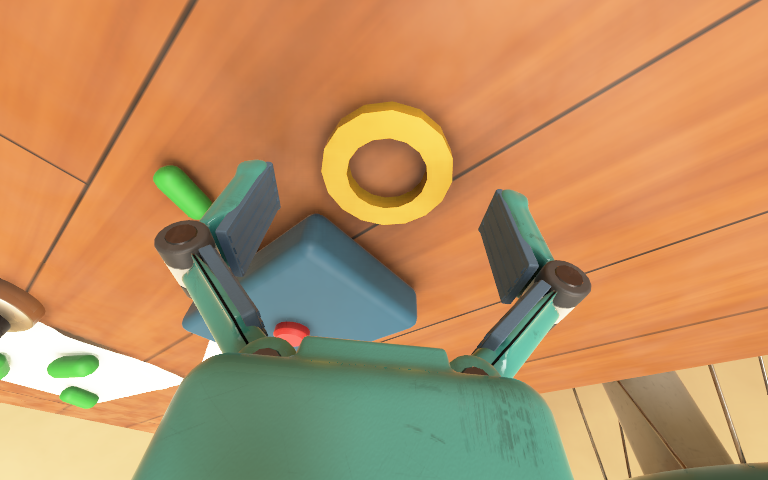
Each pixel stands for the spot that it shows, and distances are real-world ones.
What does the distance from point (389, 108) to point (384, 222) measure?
0.066m

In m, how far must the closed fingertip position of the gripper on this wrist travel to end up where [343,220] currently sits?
0.060

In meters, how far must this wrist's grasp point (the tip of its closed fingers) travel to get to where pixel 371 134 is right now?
0.030

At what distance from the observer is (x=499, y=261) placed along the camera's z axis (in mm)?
117

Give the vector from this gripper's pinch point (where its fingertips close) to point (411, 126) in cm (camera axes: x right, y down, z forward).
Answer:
(1.3, -3.1, -0.3)

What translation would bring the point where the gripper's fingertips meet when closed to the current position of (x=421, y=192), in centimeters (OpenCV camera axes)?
(2.0, -0.6, 2.3)

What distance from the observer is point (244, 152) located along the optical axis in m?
0.156

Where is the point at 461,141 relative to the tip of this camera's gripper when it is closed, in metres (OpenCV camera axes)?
(0.039, -0.030, 0.012)

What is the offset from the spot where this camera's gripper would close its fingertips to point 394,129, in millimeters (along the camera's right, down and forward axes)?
(5, -31, -1)

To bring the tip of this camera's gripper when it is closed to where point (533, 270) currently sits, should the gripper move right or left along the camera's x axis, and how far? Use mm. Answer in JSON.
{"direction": "right", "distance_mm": 51}

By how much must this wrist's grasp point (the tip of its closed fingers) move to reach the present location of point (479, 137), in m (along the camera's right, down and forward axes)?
(0.048, -0.031, 0.010)

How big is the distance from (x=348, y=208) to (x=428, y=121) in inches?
2.53

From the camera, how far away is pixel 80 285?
0.255m

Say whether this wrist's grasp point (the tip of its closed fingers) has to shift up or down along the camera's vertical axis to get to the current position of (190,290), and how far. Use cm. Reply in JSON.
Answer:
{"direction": "down", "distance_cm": 3.5}

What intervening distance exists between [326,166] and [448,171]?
0.062 metres

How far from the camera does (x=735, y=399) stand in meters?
1.596

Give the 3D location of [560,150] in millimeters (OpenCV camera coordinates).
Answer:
(89, -45, 148)

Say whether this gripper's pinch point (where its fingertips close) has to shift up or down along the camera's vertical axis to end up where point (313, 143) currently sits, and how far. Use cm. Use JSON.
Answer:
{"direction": "up", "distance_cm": 3.0}

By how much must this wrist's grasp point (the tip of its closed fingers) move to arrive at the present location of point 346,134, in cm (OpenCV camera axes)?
(-1.7, -2.9, 0.1)

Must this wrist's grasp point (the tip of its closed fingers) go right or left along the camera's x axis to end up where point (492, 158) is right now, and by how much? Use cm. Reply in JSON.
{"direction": "right", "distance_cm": 5.7}
